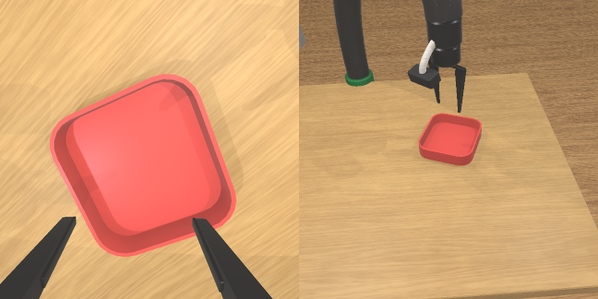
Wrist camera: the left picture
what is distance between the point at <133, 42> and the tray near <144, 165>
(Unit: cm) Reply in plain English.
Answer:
It comes to 11.8 centimeters.
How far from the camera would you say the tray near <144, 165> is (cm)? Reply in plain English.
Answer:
I'd say 22.0 centimeters.
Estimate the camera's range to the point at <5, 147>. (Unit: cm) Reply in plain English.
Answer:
21.8 centimeters or so.
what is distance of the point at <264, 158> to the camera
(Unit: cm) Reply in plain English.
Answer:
I'd estimate 22.1 centimeters.
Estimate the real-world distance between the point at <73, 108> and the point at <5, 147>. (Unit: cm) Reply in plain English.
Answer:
8.7 centimeters
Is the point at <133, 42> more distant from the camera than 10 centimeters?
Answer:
Yes
